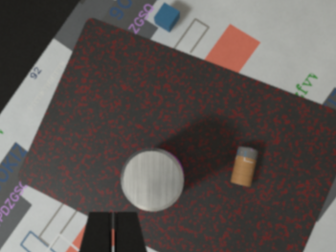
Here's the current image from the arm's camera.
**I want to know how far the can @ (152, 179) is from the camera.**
45.6 cm

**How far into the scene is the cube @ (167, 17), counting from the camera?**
55.8 cm

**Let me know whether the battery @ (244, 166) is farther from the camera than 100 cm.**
no

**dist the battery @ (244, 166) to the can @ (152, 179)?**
14.3 cm

